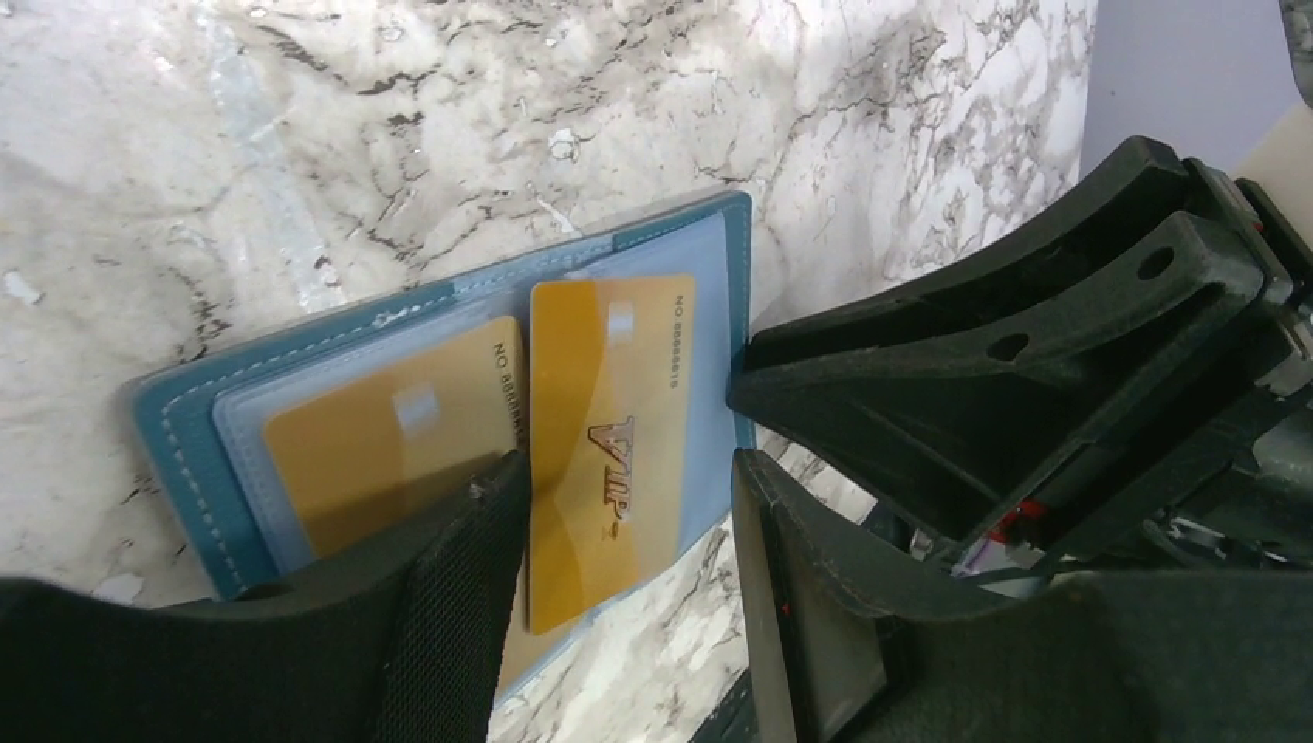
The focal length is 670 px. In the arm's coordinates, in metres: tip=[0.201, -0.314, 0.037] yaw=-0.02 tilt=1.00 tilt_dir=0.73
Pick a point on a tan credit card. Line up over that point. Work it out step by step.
Tan credit card: at (613, 324)
Where the gripper would land: (580, 446)
Error right in the image ≈ 0.010 m
Error up in the image ≈ 0.027 m
Image right, in the arm's axes = (cos(yaw), sin(yaw)) = (cos(-0.02), sin(-0.02)) = (1.000, -0.020)
Image up, in the arm's axes = (-sin(yaw), cos(yaw)) = (0.020, 1.000)
Move = error right × image right + error up × image up = 0.010 × (1.000, -0.020) + 0.027 × (0.020, 1.000) = (0.011, 0.027) m
Goal = tip + move = (0.201, -0.314) + (0.011, 0.027) = (0.212, -0.287) m
Length of the move = √(0.011² + 0.027²) = 0.029 m
Lined up to begin with (within 0.02 m)? 0.029 ≥ 0.02, so no
